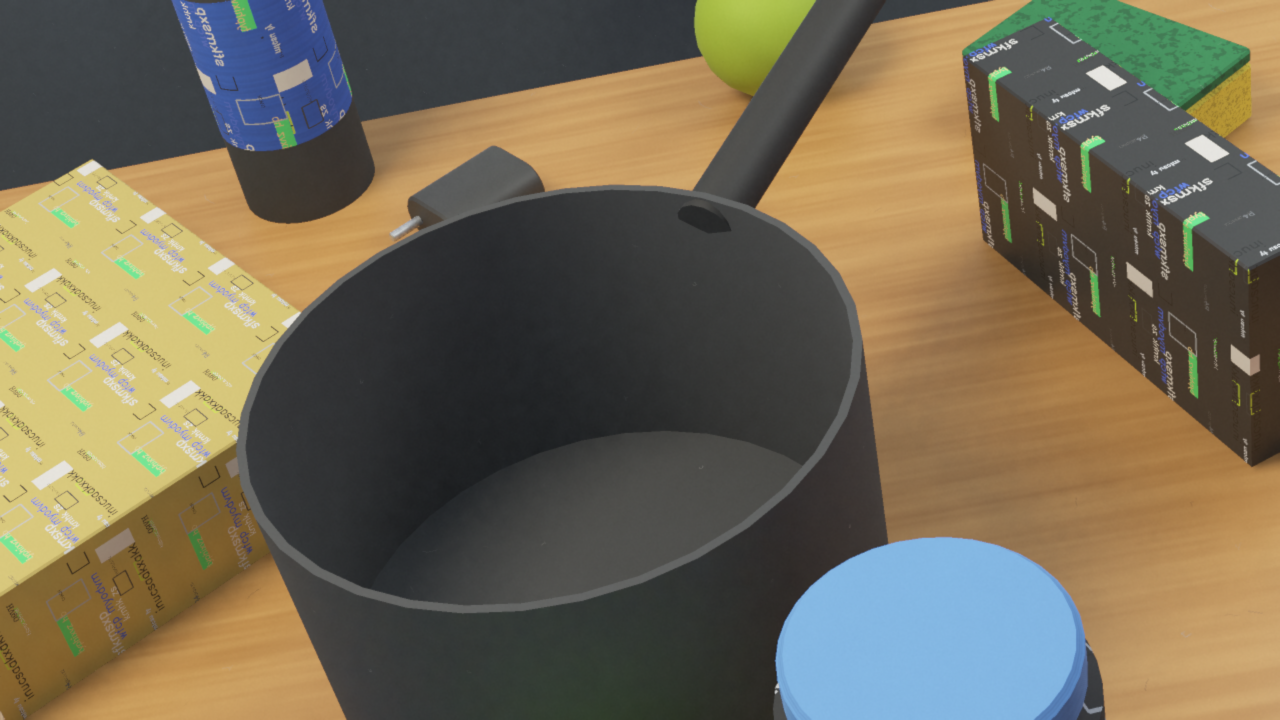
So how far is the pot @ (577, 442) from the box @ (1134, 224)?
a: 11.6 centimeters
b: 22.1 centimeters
b

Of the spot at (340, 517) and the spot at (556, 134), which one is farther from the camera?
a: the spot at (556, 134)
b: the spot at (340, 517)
a

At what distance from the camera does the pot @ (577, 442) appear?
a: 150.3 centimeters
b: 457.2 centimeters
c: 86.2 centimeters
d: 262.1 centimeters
c

